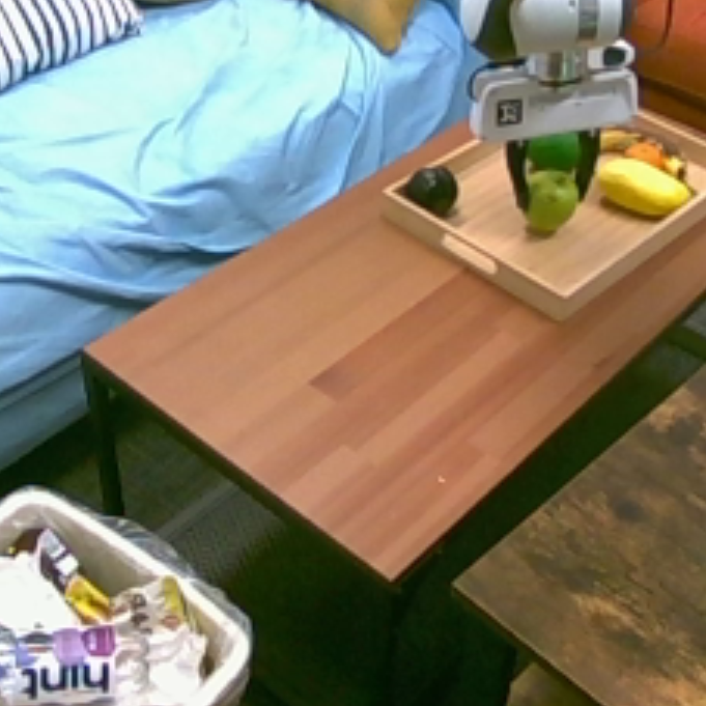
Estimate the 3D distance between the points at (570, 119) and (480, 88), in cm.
11.6
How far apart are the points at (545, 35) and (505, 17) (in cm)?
5.7
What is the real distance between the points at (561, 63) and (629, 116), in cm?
13.2
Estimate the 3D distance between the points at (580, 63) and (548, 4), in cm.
15.1
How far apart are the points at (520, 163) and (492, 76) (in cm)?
11.5
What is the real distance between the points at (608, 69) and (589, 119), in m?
0.065
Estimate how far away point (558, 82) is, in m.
1.412
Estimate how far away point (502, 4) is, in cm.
123.4
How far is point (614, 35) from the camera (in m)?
1.292
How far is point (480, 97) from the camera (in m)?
1.422
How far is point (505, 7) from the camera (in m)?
1.233
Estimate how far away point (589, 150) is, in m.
1.477
